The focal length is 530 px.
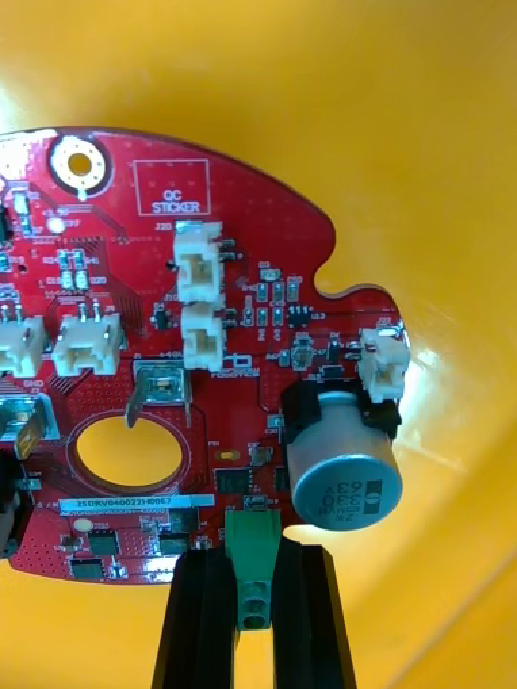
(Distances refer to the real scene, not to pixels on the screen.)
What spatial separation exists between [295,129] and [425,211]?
37mm

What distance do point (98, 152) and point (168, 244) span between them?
0.017 meters

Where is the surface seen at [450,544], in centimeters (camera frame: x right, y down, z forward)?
(6.2, 6.4, 17.4)

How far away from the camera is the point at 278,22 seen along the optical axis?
10.1 cm

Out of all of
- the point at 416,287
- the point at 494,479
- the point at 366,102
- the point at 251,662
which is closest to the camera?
the point at 366,102

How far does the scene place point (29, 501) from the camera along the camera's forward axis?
109mm

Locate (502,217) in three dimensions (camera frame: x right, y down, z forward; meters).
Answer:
(0.059, -0.031, 0.127)

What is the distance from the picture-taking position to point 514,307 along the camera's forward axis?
0.454 feet

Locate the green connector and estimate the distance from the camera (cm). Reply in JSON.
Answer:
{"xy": [255, 534], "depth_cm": 10.8}

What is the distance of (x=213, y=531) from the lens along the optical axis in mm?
119

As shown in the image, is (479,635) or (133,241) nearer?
(133,241)

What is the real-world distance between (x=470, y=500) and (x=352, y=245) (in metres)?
0.094

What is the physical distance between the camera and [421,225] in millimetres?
125

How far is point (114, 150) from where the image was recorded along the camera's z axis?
7.7 centimetres

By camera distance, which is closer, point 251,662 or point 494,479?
point 494,479

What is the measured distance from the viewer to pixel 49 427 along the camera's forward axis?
10.2 cm

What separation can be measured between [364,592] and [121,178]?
0.508ft

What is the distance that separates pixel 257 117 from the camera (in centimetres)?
10.9
